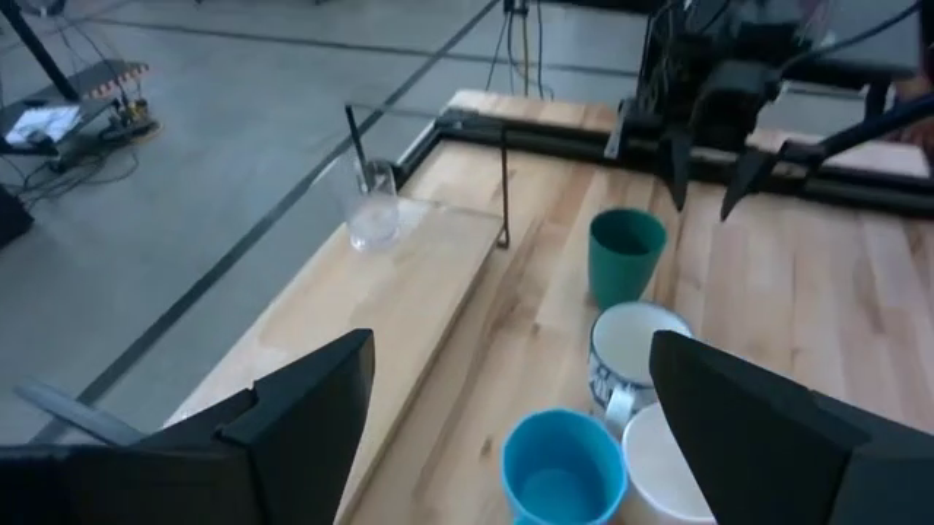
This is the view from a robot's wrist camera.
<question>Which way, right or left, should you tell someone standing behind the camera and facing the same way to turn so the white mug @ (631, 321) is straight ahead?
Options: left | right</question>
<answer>right</answer>
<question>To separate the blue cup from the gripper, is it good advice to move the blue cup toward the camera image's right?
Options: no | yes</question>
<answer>yes</answer>
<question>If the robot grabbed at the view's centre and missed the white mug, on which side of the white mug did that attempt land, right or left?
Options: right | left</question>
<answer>left</answer>
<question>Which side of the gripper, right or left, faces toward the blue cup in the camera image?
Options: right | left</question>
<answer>right</answer>
